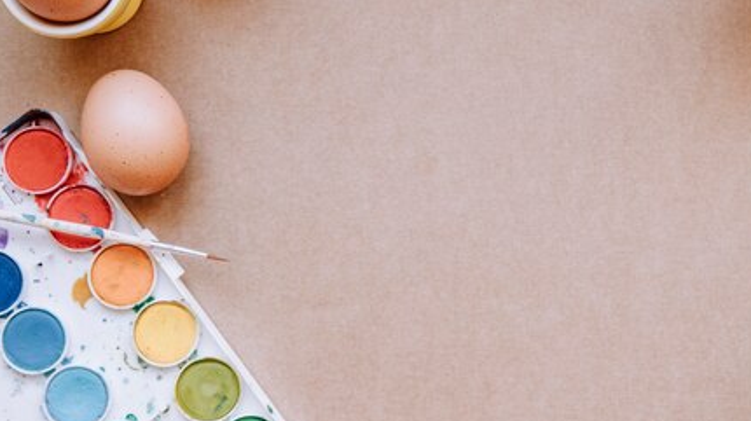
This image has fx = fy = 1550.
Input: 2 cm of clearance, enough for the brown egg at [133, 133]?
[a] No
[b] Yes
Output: [a] No
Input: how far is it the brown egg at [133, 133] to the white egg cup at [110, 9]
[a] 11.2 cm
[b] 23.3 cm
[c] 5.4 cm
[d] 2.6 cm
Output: [c] 5.4 cm
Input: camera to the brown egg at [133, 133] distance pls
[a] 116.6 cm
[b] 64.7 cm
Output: [b] 64.7 cm
